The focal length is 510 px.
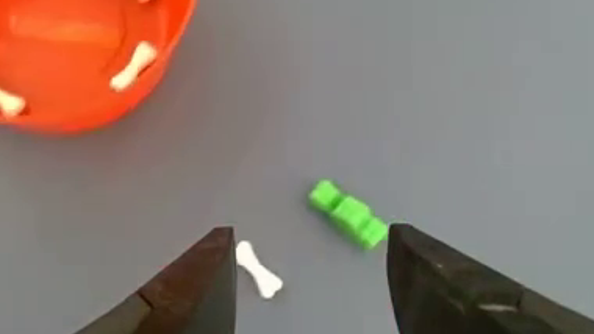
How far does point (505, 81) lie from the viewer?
0.257 m

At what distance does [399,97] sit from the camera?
0.243 m

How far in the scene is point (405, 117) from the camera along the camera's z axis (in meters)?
0.241

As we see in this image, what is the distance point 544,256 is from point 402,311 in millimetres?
169

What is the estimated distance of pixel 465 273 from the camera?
3.20 inches

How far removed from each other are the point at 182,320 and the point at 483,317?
40mm

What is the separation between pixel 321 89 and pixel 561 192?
0.124 metres

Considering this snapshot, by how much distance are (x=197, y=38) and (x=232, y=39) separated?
16mm

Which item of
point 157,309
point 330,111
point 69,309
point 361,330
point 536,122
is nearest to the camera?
point 157,309

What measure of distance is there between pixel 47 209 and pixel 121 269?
39 millimetres

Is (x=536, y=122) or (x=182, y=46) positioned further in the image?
(x=536, y=122)

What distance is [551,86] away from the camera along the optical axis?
0.262 meters

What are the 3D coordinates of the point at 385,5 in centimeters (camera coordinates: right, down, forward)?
(4.3, -8.0, 25.5)

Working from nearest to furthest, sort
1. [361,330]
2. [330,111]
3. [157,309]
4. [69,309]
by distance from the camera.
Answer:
[157,309]
[69,309]
[361,330]
[330,111]

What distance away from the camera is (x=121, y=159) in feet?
0.688

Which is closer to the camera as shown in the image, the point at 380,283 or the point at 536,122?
the point at 380,283

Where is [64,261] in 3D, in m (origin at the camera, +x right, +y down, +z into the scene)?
(-0.093, 0.038, 0.195)

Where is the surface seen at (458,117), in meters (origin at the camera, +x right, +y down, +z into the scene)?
(0.076, -0.023, 0.247)

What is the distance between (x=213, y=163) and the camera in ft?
0.713

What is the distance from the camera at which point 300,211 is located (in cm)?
22.0

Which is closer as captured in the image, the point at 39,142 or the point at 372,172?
the point at 39,142

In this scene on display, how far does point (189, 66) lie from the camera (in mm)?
227

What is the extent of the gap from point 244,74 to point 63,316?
12.7cm
